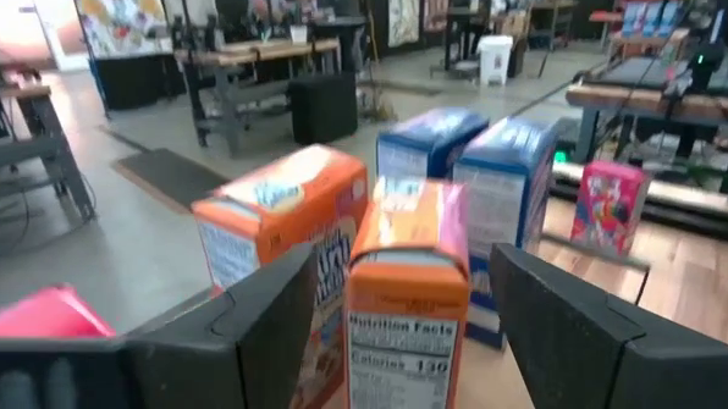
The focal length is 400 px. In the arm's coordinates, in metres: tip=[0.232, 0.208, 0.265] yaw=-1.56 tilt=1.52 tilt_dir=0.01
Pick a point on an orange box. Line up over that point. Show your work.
Orange box: at (409, 272)
Where the gripper would land: (410, 305)
Gap right in the image ≈ 0.001 m
Gap up in the image ≈ 0.006 m
Image right, in the arm's axes = (cos(yaw), sin(yaw)) = (cos(-1.56), sin(-1.56)) = (0.011, -1.000)
Image up, in the arm's axes = (-sin(yaw), cos(yaw)) = (1.000, 0.011)
Move = gap right * image right + gap up * image up = 0.001 * (0.011, -1.000) + 0.006 * (1.000, 0.011) = (0.006, -0.001) m
Target = tip + move = (0.232, 0.208) + (0.006, -0.001) = (0.238, 0.207) m
Distance to move = sqrt(0.006^2 + (-0.001)^2) = 0.006 m
Lined up to begin with (within 0.02 m)? 0.006 < 0.02, so yes
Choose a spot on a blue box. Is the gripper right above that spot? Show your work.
Blue box: at (505, 164)
Where the gripper would land: (410, 305)
Gap right in the image ≈ 0.055 m
Gap up in the image ≈ 0.090 m
Image right, in the arm's axes = (cos(yaw), sin(yaw)) = (cos(-1.56), sin(-1.56)) = (0.011, -1.000)
Image up, in the arm's axes = (-sin(yaw), cos(yaw)) = (1.000, 0.011)
Move = gap right * image right + gap up * image up = 0.055 * (0.011, -1.000) + 0.090 * (1.000, 0.011) = (0.091, -0.054) m
Target = tip + move = (0.232, 0.208) + (0.091, -0.054) = (0.323, 0.154) m
Distance to move = sqrt(0.091^2 + (-0.054)^2) = 0.106 m
Lined up (within 0.02 m)? 0.106 >= 0.02, so no
